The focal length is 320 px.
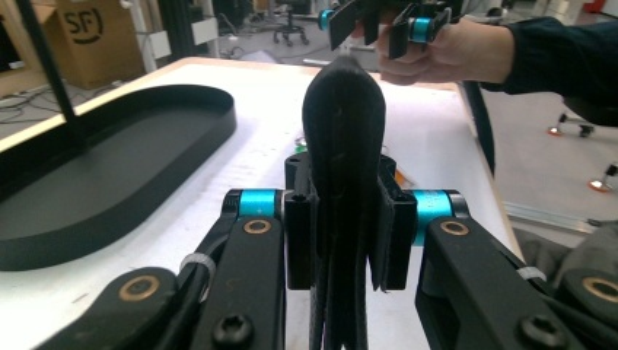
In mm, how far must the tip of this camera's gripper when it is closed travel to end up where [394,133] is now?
302

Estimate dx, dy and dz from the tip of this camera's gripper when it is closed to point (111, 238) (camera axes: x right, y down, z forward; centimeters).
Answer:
(-15.6, 4.1, 12.0)

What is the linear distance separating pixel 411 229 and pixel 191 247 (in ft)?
0.65

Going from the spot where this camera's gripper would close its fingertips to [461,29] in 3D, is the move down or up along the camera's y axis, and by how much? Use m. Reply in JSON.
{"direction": "up", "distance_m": 0.142}

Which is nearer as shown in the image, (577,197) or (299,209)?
(299,209)

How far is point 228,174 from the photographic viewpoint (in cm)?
31.2

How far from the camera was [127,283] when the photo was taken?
5.7cm

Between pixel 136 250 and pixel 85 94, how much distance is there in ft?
7.70

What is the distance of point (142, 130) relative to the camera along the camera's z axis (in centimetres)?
38.4

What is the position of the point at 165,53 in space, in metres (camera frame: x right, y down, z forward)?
(-0.929, -0.787, 2.052)

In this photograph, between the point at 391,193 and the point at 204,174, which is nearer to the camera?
the point at 391,193

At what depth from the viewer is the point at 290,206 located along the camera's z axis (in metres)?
0.08

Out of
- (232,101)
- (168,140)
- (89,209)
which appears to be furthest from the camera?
(232,101)

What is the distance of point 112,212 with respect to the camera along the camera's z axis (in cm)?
22.6

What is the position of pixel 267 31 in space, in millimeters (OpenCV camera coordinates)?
(-492, -1746, 3863)

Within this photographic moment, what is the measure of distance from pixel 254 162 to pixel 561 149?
1891 millimetres

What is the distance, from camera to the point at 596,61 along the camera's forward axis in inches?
12.58

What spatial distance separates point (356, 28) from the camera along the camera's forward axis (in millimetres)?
274

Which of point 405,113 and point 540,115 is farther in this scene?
point 540,115

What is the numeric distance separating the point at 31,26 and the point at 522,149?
190.7 centimetres

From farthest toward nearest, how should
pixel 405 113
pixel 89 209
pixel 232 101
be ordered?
pixel 405 113
pixel 232 101
pixel 89 209

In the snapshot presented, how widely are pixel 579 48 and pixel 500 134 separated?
5.448ft

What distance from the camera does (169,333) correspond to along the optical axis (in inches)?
2.04

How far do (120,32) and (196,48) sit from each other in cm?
119.5

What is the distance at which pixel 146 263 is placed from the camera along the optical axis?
221mm

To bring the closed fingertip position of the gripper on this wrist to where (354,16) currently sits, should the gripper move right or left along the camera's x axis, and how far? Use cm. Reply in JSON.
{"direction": "right", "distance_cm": 2.7}

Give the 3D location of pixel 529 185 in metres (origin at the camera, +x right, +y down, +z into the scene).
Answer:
(0.963, 0.053, 1.357)
